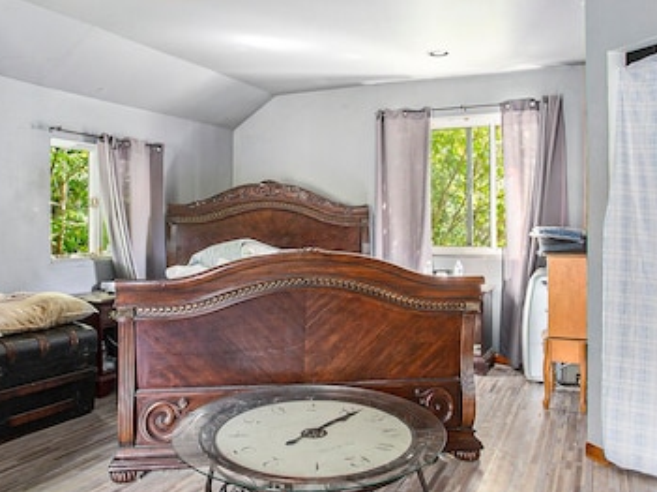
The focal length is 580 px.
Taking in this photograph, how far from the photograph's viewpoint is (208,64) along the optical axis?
4.58 metres

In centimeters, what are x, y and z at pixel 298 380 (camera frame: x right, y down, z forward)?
(-14, 63, 274)

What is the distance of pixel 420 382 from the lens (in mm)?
2827

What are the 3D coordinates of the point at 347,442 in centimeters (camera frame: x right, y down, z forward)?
(6, 66, 197)

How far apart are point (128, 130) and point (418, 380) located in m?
3.26

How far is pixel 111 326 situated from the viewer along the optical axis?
4101 mm

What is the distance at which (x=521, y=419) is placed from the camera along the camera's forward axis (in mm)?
3567

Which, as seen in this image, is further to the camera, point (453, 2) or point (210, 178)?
point (210, 178)

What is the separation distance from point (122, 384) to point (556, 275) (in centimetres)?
255

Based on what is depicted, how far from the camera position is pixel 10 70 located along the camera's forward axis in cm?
369

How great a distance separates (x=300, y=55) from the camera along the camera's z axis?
4.34m

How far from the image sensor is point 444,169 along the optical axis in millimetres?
5296

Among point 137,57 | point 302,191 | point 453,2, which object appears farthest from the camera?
point 302,191

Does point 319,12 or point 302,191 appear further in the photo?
point 302,191

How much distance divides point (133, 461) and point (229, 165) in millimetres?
3838

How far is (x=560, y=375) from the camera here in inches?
175

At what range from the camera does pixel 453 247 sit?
5.23 meters

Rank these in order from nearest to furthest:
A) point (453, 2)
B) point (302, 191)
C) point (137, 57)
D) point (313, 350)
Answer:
point (313, 350) < point (453, 2) < point (137, 57) < point (302, 191)

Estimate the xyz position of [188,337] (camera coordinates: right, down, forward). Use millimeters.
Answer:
(-647, 419, 2669)

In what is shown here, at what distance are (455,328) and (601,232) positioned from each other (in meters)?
0.86

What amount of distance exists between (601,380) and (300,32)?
2.72 m

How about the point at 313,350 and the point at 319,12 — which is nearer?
the point at 313,350

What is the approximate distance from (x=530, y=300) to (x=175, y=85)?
3287 mm
